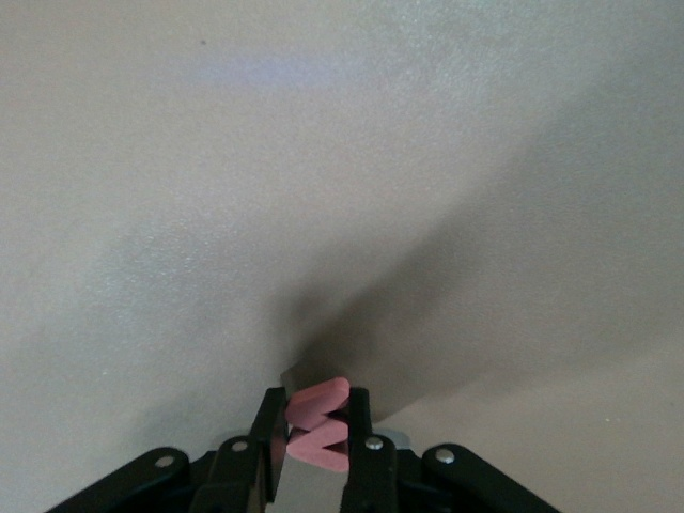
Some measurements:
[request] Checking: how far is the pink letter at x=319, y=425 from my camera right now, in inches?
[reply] 6.1 in.
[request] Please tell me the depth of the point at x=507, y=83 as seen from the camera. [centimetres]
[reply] 13.2 cm.
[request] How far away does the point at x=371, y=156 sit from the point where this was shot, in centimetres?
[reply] 13.9 cm.
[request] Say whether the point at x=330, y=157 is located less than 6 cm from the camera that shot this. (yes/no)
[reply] No.
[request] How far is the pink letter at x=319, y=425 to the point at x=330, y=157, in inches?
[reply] 3.9 in.
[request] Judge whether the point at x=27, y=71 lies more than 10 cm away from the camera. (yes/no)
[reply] Yes.
